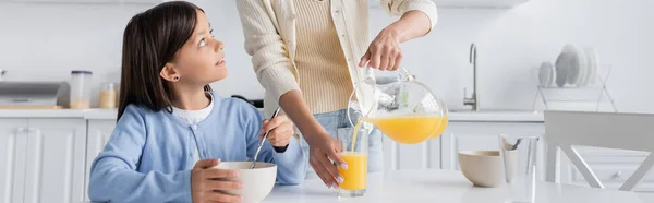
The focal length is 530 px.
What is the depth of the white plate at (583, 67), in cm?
248.0
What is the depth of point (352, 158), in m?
0.789
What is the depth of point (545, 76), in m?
2.580
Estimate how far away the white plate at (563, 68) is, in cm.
252.5
